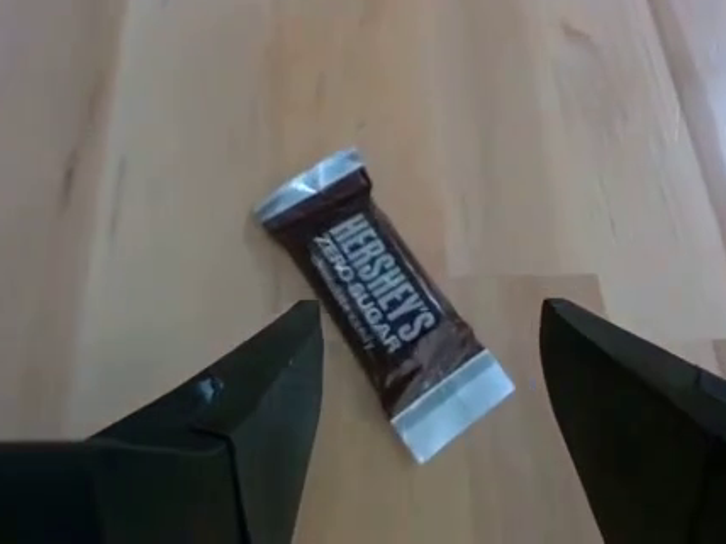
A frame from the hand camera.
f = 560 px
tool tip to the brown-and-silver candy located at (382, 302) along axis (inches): 1.0
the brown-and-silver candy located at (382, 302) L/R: left
